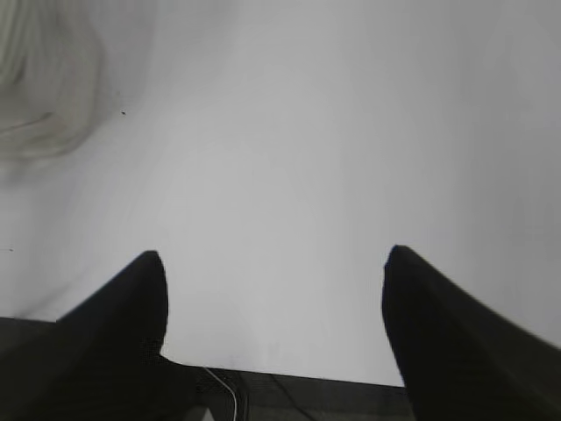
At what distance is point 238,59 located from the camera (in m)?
0.439

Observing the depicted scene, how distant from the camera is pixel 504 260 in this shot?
0.413 m

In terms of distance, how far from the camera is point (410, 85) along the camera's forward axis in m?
0.443

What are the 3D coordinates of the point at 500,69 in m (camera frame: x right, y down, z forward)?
(0.227, -0.130, 0.450)

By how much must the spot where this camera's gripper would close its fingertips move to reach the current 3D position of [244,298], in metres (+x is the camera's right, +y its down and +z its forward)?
(-0.034, 0.070, 0.275)

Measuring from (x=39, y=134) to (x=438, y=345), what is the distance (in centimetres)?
36.5

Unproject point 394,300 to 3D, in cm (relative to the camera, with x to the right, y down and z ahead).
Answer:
(2.9, 2.8, 11.3)

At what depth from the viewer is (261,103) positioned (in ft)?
1.417

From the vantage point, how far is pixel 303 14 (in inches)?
17.77

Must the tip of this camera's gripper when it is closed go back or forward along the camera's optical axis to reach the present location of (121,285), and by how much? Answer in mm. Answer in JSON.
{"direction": "back", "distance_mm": 25}

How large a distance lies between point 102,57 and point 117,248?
7.54 inches

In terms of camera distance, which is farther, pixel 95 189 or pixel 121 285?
pixel 95 189

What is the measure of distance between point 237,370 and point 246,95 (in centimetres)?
26.1

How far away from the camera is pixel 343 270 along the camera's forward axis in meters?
0.405

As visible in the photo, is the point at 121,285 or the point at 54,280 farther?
the point at 54,280

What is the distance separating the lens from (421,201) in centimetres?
42.1

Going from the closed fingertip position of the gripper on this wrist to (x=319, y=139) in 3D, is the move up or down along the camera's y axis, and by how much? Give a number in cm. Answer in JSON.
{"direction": "up", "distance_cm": 8.1}

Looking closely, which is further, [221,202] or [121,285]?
[221,202]

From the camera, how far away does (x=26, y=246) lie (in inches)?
15.65

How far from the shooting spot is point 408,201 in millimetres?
420

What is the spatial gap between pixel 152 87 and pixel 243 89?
89 millimetres

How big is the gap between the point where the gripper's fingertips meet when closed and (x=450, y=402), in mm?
53

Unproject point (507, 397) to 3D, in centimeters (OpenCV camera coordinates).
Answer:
(3.2, 2.9, 6.2)

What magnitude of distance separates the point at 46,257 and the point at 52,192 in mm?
60

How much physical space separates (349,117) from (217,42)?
0.154 m
